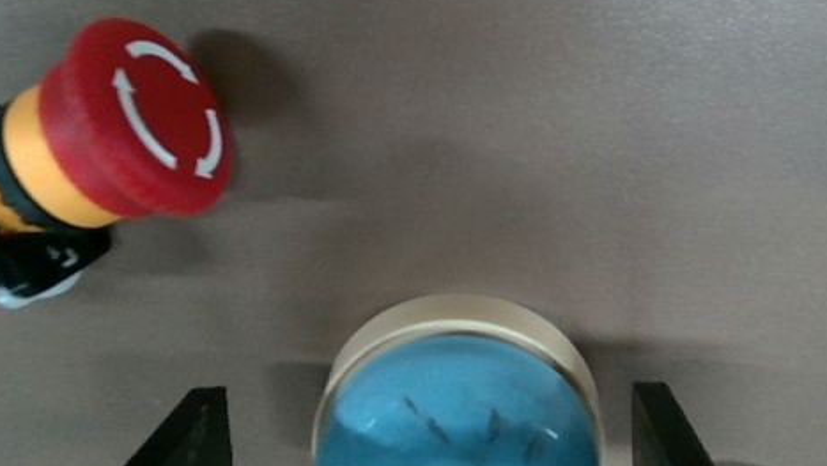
On the screen, to get to the bell at (457, 450), which vertical direction does the red button at (126, 121) need to take? -> Down.
Judging by the picture, is the red button at (126, 121) right of the gripper or left of it? -> Left.
I need the bell at (457, 450) at the red button at (126, 121). Do I move it left or right in the picture? -> Left.
